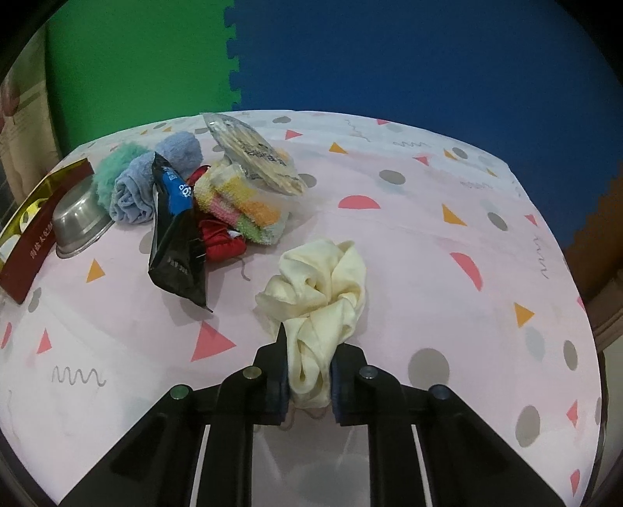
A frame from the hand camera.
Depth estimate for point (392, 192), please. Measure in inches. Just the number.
8.8
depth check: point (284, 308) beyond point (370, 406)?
Yes.
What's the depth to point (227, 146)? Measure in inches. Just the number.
6.3
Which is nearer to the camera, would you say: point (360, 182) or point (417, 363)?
point (417, 363)
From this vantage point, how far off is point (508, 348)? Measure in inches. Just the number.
4.8
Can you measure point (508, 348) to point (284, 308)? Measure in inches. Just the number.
6.4
